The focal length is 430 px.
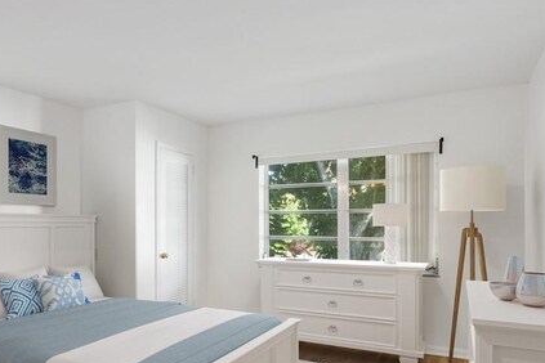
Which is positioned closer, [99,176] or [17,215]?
[17,215]

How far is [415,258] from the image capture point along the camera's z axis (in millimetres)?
4319

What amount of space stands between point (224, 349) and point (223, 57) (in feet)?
6.57

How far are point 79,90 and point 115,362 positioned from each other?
263cm

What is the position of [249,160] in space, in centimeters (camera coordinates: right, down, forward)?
(-29, -24, 505)

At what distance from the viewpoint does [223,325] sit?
2.81m

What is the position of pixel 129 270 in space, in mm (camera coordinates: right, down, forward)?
(-1397, 872, 3989)

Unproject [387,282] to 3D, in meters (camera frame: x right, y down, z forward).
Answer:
(0.99, 0.89, 3.81)

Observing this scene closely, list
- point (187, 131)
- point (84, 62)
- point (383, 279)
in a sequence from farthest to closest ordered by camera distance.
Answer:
point (187, 131) → point (383, 279) → point (84, 62)

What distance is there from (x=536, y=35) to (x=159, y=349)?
9.93 feet

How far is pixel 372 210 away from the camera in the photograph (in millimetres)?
4140

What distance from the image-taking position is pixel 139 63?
3171 mm

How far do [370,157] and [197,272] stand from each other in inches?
91.4

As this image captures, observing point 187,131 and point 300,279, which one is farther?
point 187,131

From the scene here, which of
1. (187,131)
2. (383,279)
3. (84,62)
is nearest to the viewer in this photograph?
(84,62)

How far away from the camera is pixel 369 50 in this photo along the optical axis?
3114 mm

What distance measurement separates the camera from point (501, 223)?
3950 mm

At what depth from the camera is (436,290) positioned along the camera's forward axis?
413 centimetres

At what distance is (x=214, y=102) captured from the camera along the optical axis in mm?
4268

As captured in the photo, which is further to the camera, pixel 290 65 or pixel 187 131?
pixel 187 131

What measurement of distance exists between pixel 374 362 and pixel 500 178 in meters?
1.89

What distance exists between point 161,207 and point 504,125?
329cm

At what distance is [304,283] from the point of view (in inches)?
161
